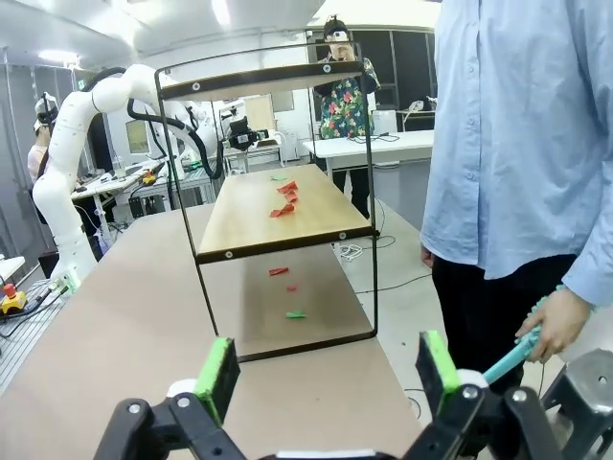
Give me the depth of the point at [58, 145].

Looking through the camera, the point at [58, 145] is about 81.8 cm away.

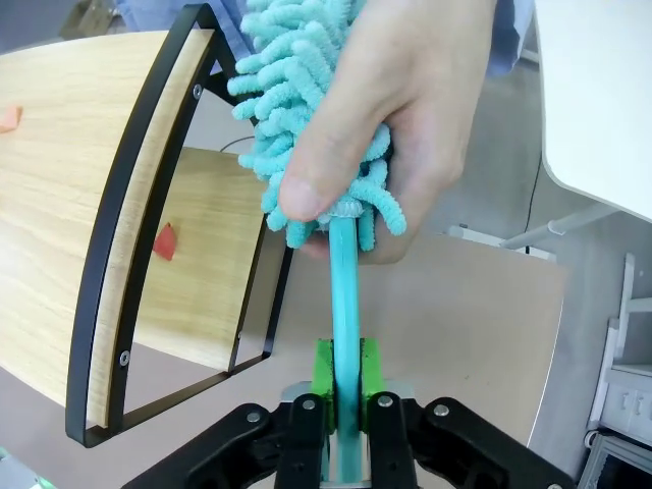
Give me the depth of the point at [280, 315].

Looking through the camera, the point at [280, 315] is about 47.2 cm away.

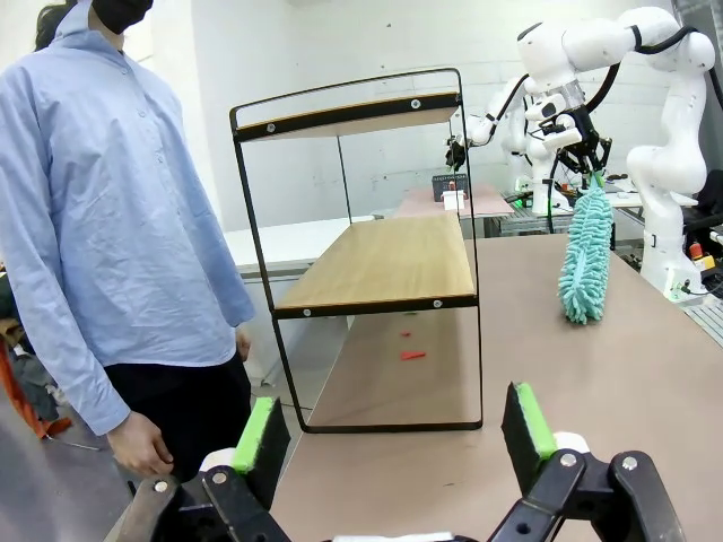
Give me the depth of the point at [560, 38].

Looking through the camera, the point at [560, 38] is about 62.1 cm away.

